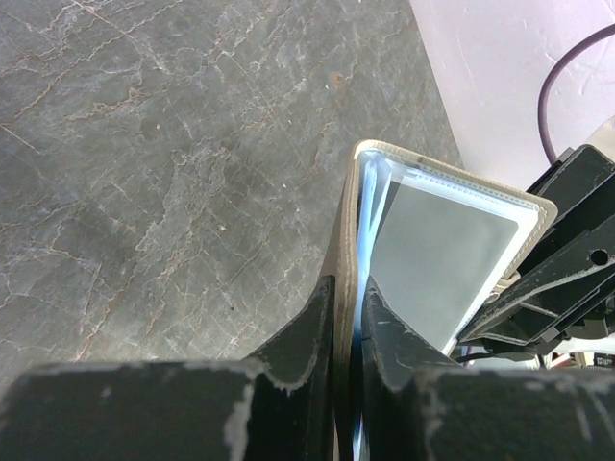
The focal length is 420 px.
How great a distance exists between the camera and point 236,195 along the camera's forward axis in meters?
0.31

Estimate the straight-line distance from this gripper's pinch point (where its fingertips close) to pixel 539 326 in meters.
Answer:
0.13

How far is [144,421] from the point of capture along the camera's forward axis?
3.2 cm

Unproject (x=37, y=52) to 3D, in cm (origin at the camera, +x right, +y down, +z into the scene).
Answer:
(-13.3, -8.9, 22.2)

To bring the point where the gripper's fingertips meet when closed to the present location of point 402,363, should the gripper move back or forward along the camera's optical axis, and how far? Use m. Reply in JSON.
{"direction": "back", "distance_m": 0.076}

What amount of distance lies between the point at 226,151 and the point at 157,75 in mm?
64

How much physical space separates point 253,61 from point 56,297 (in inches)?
8.53

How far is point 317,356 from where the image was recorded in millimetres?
78

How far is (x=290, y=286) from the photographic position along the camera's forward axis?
1.103ft

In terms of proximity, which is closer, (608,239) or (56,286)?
(608,239)

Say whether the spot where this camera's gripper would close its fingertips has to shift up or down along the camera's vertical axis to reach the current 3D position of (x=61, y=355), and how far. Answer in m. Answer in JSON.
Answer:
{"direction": "down", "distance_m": 0.042}

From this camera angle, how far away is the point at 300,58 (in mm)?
376

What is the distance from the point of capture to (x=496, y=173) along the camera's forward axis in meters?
0.69

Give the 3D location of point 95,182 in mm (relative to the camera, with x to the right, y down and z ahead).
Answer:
(-112, -25, 235)

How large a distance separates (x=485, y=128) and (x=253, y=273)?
520 millimetres

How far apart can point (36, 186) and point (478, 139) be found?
0.63m

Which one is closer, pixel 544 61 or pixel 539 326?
pixel 539 326

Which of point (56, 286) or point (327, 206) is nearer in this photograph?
point (56, 286)

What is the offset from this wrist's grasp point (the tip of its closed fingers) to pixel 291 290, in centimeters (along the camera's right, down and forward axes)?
(-2.7, 2.9, 18.8)

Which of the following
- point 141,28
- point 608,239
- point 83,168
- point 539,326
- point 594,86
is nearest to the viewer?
point 608,239

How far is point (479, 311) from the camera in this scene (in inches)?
7.13

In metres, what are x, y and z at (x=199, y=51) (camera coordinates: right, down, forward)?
(-0.073, -0.123, 0.294)

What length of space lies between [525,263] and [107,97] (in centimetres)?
25.1

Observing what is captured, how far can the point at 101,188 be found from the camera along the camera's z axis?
0.778ft

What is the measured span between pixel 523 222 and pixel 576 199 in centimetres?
8.1

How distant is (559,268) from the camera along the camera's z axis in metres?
0.18

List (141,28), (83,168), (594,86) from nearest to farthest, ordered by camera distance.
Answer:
(83,168) < (141,28) < (594,86)
